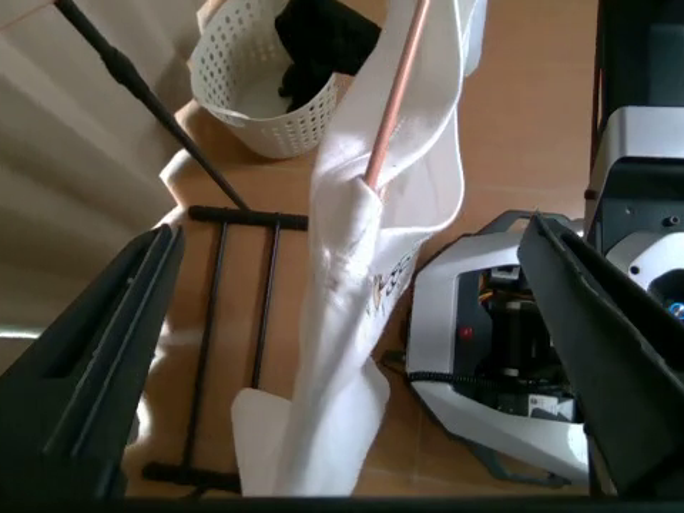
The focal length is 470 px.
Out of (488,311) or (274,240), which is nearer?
(488,311)

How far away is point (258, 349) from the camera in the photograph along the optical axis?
52.80 inches

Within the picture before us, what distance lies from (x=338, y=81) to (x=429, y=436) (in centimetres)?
99.6

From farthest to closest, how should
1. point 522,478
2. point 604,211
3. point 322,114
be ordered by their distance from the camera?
point 322,114 > point 522,478 > point 604,211

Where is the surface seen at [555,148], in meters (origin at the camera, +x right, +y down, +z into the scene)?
(0.640, -0.325, 1.426)

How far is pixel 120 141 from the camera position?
1.196 meters

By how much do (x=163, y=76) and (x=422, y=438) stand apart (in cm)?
127.6

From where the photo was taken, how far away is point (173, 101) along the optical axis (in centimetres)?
142.4

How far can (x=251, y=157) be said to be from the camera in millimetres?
1480

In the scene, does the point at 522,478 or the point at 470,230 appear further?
the point at 470,230

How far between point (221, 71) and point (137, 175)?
0.421 meters

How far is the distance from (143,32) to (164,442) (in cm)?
113.6

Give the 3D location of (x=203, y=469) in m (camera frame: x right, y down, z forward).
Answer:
(-0.396, 0.606, 1.289)

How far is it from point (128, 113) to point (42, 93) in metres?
0.396

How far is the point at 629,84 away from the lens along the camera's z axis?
46.0cm

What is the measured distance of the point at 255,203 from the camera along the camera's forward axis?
1.448 m

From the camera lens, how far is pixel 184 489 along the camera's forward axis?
1.261 meters

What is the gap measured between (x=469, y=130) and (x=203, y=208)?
2.836 ft

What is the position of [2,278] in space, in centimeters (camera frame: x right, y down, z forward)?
(-61.6, 4.0, 79.9)

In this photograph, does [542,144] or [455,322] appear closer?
[455,322]

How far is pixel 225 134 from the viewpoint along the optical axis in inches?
59.15

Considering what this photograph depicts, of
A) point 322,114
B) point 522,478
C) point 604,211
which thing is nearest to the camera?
point 604,211

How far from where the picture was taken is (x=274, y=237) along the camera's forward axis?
55.50 inches
